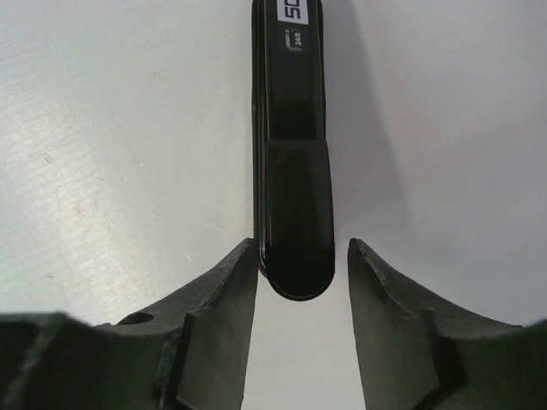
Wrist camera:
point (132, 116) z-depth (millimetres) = 204
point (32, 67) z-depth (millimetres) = 203
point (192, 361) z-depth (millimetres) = 65
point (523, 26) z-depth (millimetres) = 195
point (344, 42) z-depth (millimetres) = 198
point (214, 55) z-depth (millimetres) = 200
